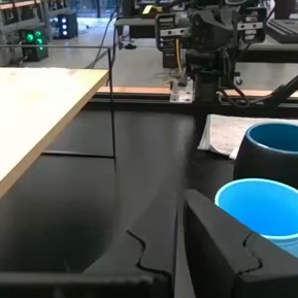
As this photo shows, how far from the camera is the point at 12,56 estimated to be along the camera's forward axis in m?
4.770

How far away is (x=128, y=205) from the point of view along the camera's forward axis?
45.8 centimetres

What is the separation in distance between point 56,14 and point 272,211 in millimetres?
5325

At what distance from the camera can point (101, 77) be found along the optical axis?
1.621 ft

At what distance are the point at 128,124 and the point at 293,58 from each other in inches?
28.59

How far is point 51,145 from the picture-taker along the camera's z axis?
24.64 inches

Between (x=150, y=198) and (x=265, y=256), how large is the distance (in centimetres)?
41.1

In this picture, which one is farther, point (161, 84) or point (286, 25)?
point (286, 25)

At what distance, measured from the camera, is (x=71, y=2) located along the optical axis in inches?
199.06

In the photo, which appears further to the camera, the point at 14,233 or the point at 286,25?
the point at 286,25

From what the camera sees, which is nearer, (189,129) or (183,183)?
(183,183)

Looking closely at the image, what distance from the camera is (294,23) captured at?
54.52 inches

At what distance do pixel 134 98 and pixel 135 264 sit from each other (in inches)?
30.86

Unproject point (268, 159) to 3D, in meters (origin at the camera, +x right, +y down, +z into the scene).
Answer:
(0.128, 0.011, 0.357)

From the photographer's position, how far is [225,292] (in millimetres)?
66

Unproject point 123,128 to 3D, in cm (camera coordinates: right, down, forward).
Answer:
(-5.3, -4.2, 68.4)

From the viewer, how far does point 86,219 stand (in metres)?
0.436
